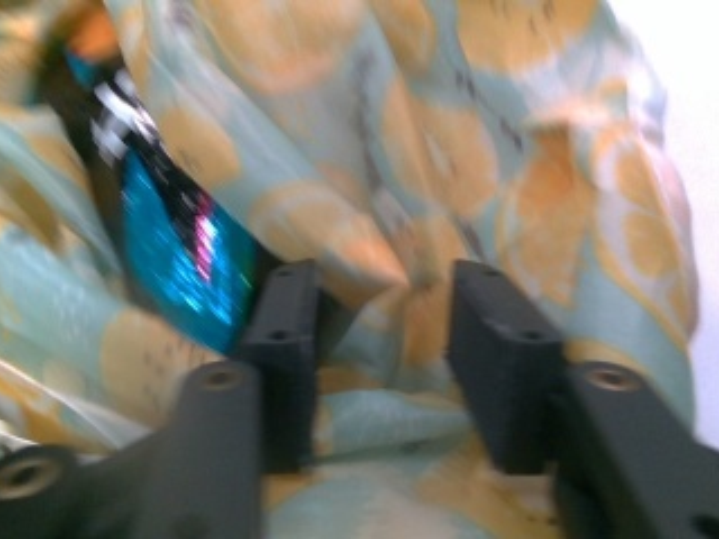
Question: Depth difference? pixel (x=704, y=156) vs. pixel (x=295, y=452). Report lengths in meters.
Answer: 0.124 meters.

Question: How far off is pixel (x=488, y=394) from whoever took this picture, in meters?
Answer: 0.086 meters.

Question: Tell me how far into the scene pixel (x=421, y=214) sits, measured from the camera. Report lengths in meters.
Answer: 0.153 meters.

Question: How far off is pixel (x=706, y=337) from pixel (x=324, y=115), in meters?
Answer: 0.143 meters.

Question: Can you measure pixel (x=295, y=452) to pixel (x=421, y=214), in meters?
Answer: 0.091 meters.

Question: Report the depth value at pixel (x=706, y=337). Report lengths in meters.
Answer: 0.161 meters.

